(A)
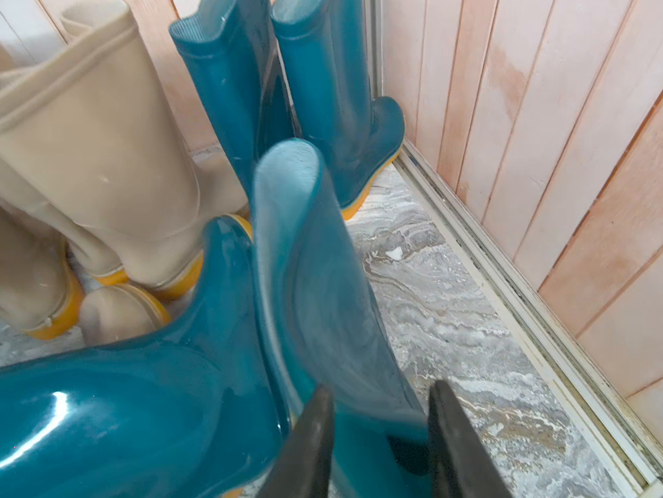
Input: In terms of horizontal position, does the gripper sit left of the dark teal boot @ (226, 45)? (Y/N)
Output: N
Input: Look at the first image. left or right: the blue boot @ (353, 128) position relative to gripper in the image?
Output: left
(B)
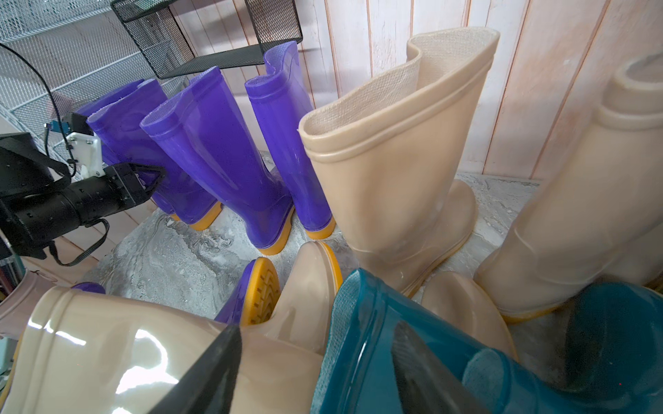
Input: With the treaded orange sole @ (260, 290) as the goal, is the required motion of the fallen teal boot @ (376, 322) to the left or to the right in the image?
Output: left
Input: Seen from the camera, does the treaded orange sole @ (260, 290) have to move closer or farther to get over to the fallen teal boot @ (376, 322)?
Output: closer
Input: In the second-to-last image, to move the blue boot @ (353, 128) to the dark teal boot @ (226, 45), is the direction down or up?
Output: up
